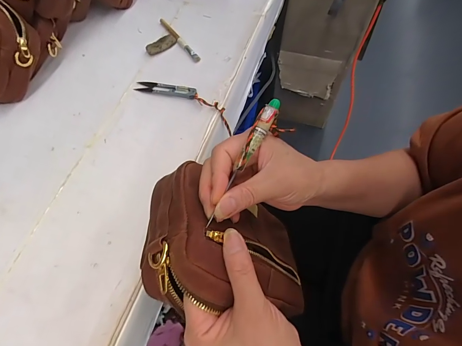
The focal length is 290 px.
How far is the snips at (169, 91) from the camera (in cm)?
44.5
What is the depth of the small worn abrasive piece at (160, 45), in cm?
49.1
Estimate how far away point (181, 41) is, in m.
0.493
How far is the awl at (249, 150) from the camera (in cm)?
23.4
